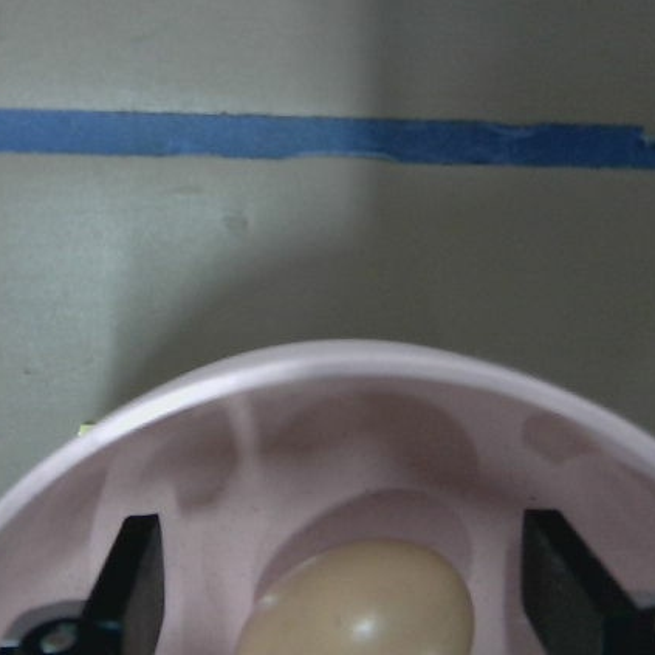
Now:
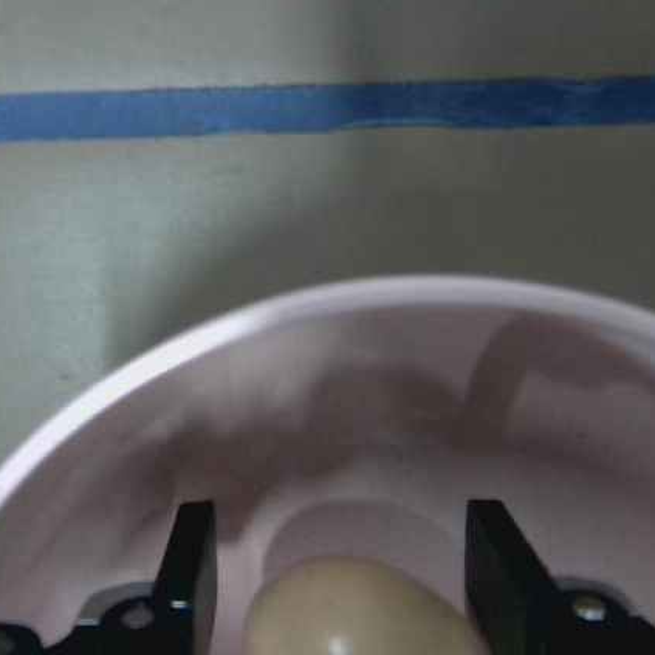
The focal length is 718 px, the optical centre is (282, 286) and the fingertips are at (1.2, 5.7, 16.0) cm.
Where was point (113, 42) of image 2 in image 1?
[86, 67]
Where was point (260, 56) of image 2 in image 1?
[221, 86]
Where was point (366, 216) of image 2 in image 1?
[313, 238]
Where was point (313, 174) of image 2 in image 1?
[265, 197]
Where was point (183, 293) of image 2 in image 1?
[141, 300]
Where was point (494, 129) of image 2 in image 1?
[434, 165]
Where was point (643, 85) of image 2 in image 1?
[570, 133]
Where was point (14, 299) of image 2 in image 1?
out of view
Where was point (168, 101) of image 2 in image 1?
[134, 123]
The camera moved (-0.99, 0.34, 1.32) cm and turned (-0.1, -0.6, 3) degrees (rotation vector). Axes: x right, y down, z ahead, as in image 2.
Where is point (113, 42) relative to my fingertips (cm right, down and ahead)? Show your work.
Match in image 1: (86, 67)
Lens distortion: small
Corrected for the turn = (86, 67) rotated by (0.1, 0.6, -3) degrees = (83, 77)
Parallax in y = 77 - 42 = 35 px
Pixels from centre = 77 - 286 = -209 px
Depth = (focal length · move down - pixels from centre · move ahead) / parallax = (718 · 0.34 - (-209) · 1.32) / 35 = (244.12 - (-275.88)) / 35 = 520 / 35 = 14.9 cm
Right of the camera = (x - centre x) · depth / focal length = (113 - 282) · 14.9 / 718 = -3.5 cm
Down from the camera = (y - centre y) · depth / focal length = (42 - 286) · 14.9 / 718 = -5.1 cm
From the fingertips = (right, down, depth) - fingertips = (-3.5, -5.1, 14.9) - (1.2, 5.7, 16.0) = (-4.7, -10.8, -1.1) cm
Between the fingers? no
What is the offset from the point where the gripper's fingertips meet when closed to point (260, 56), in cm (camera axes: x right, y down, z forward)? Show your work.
Match in image 1: (221, 86)
Lens distortion: small
Corrected for the turn = (221, 86) rotated by (0.1, 0.6, -3) degrees = (218, 88)
Parallax in x = 218 - 260 = -42 px
Pixels from centre = 218 - 282 = -64 px
Depth = (focal length · move right - pixels from centre · move ahead) / parallax = (718 · (-0.99) - (-64) · 1.32) / (-42) = (-710.82 - (-84.48)) / (-42) = -626.34 / (-42) = 14.9 cm
Right of the camera = (x - centre x) · depth / focal length = (260 - 282) · 14.9 / 718 = -0.5 cm
Down from the camera = (y - centre y) · depth / focal length = (56 - 286) · 14.9 / 718 = -4.8 cm
From the fingertips = (right, down, depth) - fingertips = (-0.5, -4.8, 14.9) - (1.2, 5.7, 16.0) = (-1.7, -10.5, -1.1) cm
Between the fingers? no
